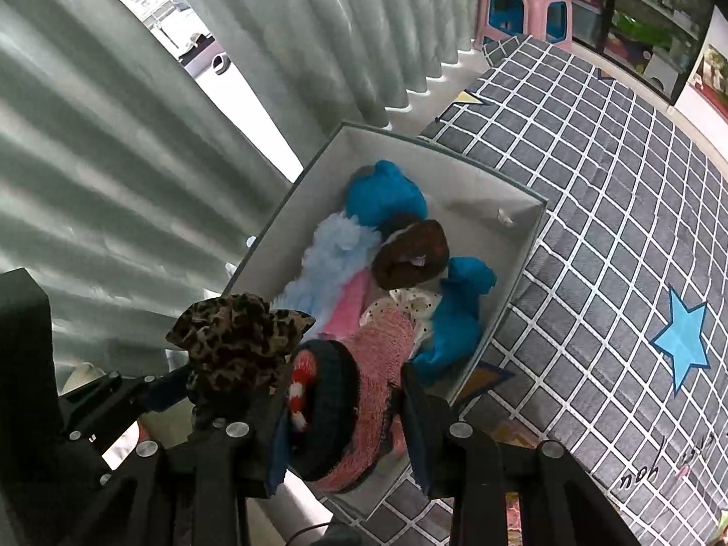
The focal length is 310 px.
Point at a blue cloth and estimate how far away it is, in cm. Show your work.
Position in the image: (383, 194)
Edges: (346, 200), (417, 187)
Size in the image = √((417 − 346)² + (200 − 187)²) = 72 px
Physical size ≈ 7.1 cm
Distance = focal length × physical size / size in the image = 310 × 7.1 / 72 = 30.6 cm
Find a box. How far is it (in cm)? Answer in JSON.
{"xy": [489, 216], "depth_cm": 27.2}
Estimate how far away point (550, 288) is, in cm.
26.4
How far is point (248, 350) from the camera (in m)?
0.15
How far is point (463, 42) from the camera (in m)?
0.93
